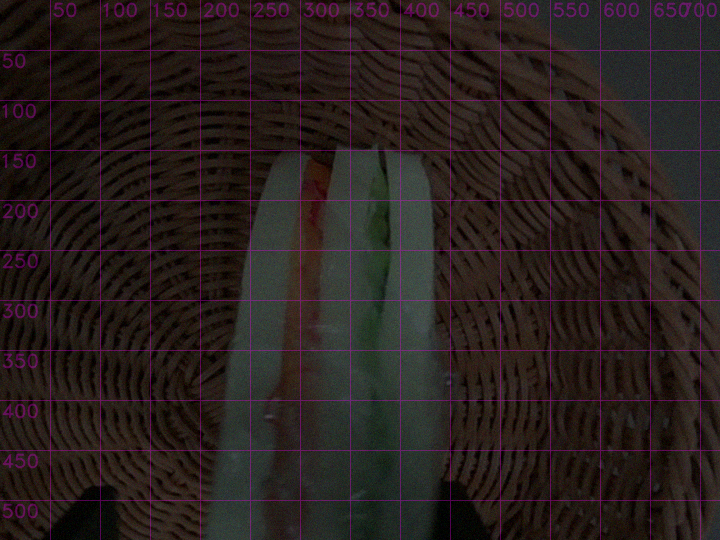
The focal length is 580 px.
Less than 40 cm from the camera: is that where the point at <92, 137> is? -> yes
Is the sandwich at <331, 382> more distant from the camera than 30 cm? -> no
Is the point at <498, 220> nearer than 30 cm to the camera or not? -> yes
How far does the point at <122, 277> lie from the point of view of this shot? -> The point at <122, 277> sits about 20.8 cm away.
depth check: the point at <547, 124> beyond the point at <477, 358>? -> no
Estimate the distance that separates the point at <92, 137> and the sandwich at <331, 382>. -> I get 12.8 cm.
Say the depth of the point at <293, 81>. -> It's about 19.3 cm away.
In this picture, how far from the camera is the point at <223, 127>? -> Somewhere near 20.2 cm.
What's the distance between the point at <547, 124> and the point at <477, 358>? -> About 8.5 cm.
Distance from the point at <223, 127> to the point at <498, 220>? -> They're about 9.9 cm apart.
